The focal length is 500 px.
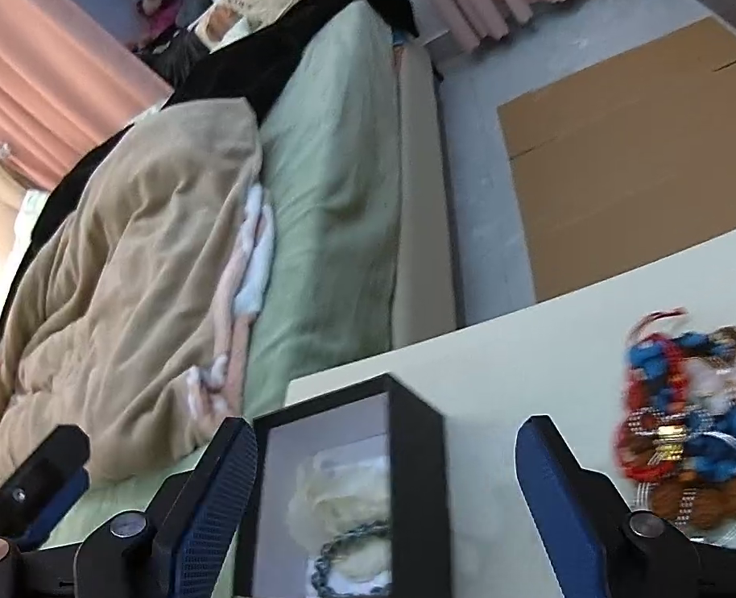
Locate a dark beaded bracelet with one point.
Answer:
(348,555)

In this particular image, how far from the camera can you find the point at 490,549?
22.1cm

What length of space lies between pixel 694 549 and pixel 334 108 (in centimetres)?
75.5

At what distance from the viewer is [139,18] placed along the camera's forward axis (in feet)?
6.599

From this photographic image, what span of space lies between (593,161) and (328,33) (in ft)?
2.106

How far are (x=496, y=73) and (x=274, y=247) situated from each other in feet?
3.632

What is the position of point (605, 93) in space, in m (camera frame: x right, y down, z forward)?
(0.557, -0.486, 1.002)

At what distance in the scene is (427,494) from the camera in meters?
0.233

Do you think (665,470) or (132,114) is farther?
(132,114)

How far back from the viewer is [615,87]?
992 mm

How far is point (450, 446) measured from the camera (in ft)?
0.890

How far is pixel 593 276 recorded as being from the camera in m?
0.783

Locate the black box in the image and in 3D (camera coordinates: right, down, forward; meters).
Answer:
(416, 430), at (0.025, 0.068, 0.249)

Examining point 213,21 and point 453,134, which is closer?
point 453,134

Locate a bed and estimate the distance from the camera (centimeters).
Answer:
(344, 164), 65.7 centimeters

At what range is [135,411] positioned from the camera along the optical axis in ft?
1.389

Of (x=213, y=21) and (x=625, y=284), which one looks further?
(x=213, y=21)

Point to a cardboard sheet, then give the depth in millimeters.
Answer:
(658, 164), 807 millimeters

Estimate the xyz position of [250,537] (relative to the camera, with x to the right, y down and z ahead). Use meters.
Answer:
(-0.067, 0.134, 0.252)

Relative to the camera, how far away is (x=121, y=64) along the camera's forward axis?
1557 millimetres

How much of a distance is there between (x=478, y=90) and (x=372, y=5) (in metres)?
0.422
